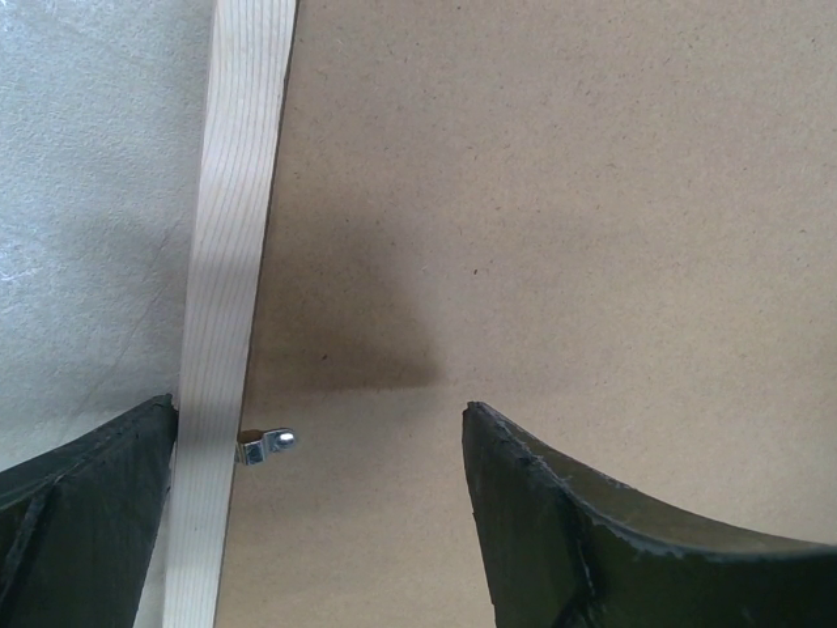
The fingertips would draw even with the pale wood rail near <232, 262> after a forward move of 24 millimeters.
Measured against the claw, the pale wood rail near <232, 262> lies left.
